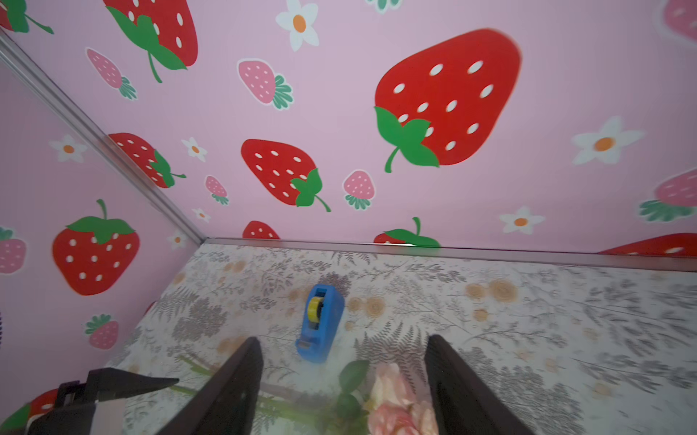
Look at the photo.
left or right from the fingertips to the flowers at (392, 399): right
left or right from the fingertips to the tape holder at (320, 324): left
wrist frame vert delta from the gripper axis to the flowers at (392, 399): 23.4 centimeters down
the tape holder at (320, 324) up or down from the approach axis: down
